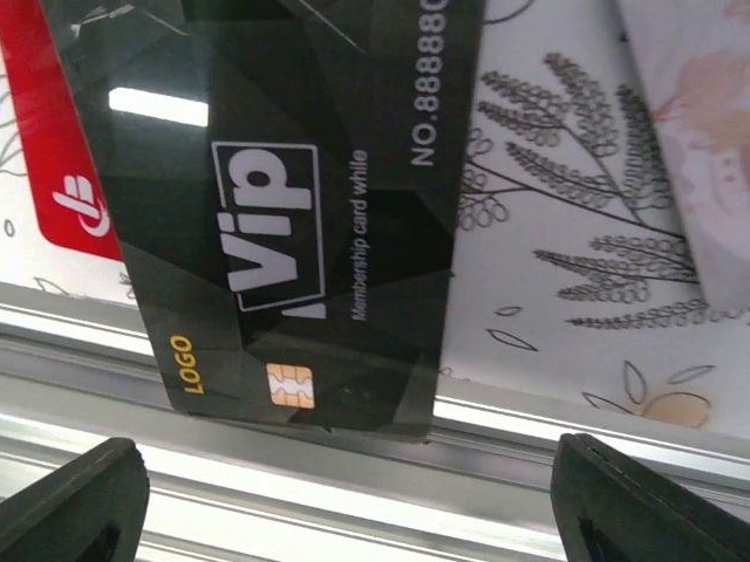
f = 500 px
Question: If the image is cropped to the columns between its right edge and the red card at (x=70, y=207)'s center, is the black VIP card at (x=278, y=146)'s center inside the crop?
Answer: Yes

Question: Which direction, right or left, is a sideways-moving arm going if it passes over the red card at (x=70, y=207) before the black VIP card at (x=278, y=146)?
Answer: Right

